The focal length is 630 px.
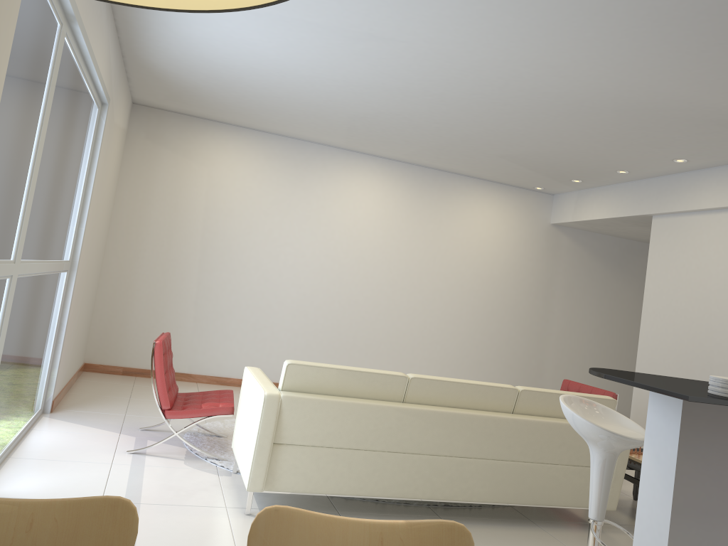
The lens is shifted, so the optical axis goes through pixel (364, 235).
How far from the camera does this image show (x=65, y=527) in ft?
4.19

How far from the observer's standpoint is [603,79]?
4.64 meters

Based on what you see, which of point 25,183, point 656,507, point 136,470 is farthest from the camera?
point 136,470

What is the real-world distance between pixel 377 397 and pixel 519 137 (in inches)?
143

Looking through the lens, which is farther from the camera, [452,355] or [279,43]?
[452,355]

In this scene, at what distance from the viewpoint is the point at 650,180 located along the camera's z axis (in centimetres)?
736

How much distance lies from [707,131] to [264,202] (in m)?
4.92

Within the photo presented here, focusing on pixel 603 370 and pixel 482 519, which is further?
pixel 482 519

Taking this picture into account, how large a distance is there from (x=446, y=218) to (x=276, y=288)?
99.8 inches

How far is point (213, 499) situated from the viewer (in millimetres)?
3849

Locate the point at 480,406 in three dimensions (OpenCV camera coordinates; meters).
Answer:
(0.76, 1.11, 4.08)

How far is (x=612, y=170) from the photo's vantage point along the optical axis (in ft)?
23.8

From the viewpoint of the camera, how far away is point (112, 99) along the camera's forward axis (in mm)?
5643

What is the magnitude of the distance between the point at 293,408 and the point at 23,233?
1.77m

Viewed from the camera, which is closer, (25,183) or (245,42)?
(25,183)

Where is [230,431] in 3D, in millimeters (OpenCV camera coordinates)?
(-1160, 1706, 5476)

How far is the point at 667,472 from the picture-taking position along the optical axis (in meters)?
2.65

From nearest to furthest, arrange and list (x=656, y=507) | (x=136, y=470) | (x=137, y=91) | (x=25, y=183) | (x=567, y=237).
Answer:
(x=656, y=507) → (x=25, y=183) → (x=136, y=470) → (x=137, y=91) → (x=567, y=237)

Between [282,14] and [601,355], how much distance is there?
23.7 ft

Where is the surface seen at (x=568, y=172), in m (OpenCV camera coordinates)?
(2.50, -0.78, 7.69)

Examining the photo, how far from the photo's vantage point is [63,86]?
3.82m

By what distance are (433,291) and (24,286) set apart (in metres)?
5.68

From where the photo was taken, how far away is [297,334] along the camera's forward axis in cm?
799
